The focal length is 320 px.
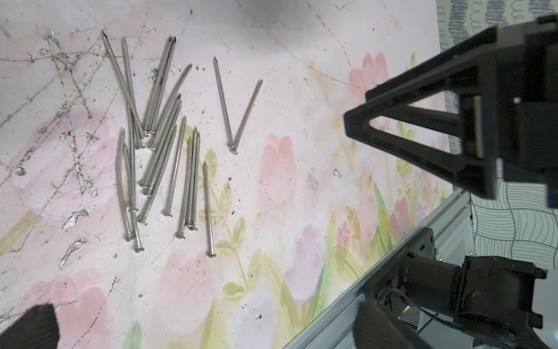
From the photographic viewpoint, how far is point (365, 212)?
46.2 cm

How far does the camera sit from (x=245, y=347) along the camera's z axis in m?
0.31

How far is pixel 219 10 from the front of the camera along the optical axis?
263mm

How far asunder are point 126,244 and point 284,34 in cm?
24.3

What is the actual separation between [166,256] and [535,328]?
373 mm

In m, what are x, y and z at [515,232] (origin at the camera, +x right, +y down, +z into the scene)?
(0.434, 0.097, 0.740)

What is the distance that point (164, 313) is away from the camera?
0.794ft

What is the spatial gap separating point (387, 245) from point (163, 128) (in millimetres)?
384

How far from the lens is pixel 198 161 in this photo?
0.833ft

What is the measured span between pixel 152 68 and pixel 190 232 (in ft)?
0.41

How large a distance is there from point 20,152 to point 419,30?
592mm

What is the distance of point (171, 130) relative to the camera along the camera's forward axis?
23.3 cm

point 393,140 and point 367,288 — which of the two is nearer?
point 393,140

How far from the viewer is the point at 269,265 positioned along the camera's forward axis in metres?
0.33

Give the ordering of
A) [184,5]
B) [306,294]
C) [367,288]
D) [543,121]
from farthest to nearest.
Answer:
[367,288] > [306,294] > [184,5] > [543,121]

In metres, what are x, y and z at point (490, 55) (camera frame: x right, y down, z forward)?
(0.087, -0.049, 0.157)

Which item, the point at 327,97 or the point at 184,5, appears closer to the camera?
the point at 184,5

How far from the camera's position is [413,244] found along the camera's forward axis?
0.55 m

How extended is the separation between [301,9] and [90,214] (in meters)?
0.29

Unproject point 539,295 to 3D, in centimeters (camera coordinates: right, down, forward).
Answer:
(25.1, 11.0, 40.1)

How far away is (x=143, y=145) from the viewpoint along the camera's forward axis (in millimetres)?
216

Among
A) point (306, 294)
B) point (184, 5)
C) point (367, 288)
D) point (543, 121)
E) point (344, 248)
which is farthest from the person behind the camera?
point (367, 288)

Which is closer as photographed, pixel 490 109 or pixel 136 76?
pixel 490 109
